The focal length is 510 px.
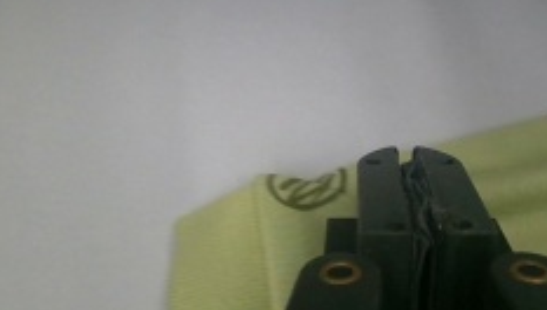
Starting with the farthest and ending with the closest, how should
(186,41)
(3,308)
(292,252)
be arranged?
(186,41) → (3,308) → (292,252)

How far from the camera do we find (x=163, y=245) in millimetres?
120

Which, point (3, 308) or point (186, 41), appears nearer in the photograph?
point (3, 308)

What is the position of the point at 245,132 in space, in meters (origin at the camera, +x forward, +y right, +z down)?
(0.130, -0.006, -0.006)

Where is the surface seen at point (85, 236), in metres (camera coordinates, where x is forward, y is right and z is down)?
(0.124, -0.042, 0.018)

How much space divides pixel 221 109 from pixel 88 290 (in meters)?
0.051

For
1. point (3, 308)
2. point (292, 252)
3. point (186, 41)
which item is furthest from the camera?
point (186, 41)

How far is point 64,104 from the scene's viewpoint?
0.465ft

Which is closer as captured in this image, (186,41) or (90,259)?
(90,259)

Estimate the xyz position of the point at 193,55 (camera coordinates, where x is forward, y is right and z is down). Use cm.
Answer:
(14.1, -2.0, -2.7)

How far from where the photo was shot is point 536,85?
0.122m

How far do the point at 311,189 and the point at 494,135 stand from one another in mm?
47

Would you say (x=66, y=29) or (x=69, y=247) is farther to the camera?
(x=66, y=29)

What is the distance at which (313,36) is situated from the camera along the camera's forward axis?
13.8cm

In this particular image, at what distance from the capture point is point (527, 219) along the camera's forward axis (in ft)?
0.316

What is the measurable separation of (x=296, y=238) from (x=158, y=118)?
0.182ft

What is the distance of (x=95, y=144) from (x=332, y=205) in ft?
0.216

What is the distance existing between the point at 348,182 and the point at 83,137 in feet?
0.226

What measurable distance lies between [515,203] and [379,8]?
0.068m

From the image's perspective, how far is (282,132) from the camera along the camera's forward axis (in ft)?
0.420

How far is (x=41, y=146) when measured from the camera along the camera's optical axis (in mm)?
137

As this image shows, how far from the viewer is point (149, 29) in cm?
14.6

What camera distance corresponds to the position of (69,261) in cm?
12.2
